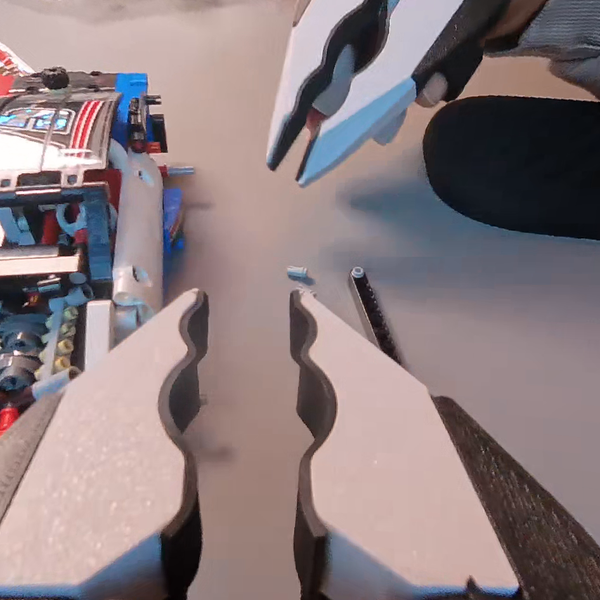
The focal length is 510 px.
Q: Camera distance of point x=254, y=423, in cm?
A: 19.9 cm
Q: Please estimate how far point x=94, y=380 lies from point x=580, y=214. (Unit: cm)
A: 28.1 cm
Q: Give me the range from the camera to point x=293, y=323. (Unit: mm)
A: 129 mm
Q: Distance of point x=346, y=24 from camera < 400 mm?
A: yes
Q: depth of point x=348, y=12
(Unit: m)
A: 0.250 m
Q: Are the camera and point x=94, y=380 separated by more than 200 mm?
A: no
